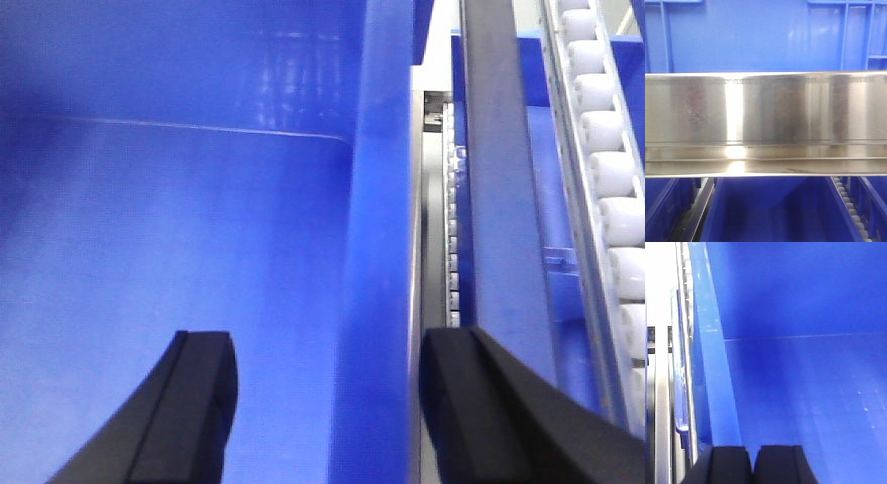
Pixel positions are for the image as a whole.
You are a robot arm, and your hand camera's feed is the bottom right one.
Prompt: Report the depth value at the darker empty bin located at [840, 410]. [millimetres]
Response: 420 mm

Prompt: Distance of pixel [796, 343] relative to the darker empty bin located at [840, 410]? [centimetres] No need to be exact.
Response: 10 cm

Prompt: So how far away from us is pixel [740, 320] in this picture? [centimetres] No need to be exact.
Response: 44 cm

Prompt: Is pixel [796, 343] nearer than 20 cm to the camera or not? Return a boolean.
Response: False

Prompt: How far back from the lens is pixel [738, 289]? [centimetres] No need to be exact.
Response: 41 cm

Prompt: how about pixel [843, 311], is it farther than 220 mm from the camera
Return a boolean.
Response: True

